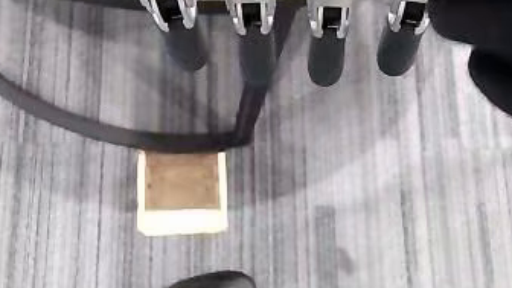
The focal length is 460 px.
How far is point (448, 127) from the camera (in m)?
0.662
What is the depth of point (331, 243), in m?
0.605
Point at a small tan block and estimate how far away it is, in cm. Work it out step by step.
Position in the image: (180, 192)
Edge pixels: (136, 195), (226, 195)
Size in the image = 226 - 136 = 90 px
Real size ~ 11.1 cm
Distance = focal length * real size / size in the image = 460 * 11.1 / 90 = 56.7 cm
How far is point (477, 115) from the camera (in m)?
0.672
